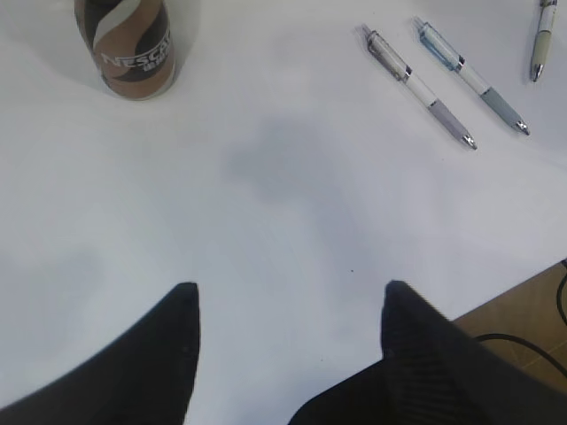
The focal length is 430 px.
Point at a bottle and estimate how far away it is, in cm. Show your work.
Pixel: (127, 34)
Opposite edges: (91, 52), (171, 40)
Size in the image = sqrt((171 - 91)^2 + (52 - 40)^2) = 81 px
Physical size ≈ 5.2 cm
Distance from the camera = focal length * physical size / size in the image = 430 * 5.2 / 81 = 27.6 cm
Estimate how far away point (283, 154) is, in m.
0.36
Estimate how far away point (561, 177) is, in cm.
39.9
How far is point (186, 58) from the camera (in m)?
0.36
